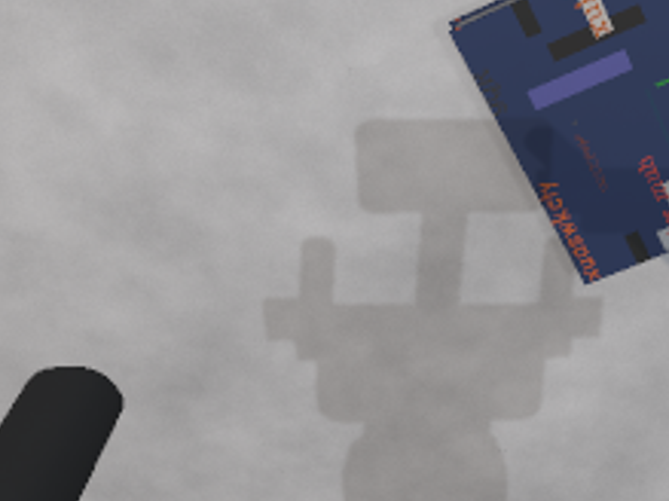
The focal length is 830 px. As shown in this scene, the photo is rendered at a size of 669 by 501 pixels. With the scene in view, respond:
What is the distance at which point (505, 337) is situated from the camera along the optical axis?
0.358m

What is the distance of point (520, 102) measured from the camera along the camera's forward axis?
0.280 metres

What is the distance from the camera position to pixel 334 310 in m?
0.358

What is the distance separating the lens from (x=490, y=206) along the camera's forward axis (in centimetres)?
31.9

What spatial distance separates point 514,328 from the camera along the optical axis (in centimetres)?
35.4

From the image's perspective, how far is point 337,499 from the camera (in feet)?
1.406

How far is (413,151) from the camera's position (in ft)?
1.012

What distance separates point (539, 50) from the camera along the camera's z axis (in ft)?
0.876

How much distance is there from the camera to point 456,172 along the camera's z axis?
0.312 meters
